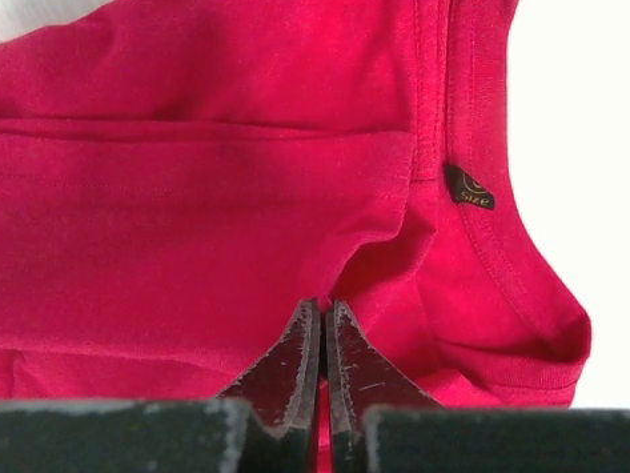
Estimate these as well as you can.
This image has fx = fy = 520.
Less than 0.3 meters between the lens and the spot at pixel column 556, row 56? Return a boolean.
True

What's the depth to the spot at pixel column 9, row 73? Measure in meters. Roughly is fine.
About 0.18 meters.

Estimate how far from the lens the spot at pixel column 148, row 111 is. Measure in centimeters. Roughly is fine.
About 19 centimeters.

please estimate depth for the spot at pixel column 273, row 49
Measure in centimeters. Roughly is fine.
About 18 centimeters.

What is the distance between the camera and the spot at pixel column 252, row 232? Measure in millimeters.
About 188 millimeters.

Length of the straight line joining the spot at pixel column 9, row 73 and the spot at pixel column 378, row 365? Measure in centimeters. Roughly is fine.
About 16 centimeters.

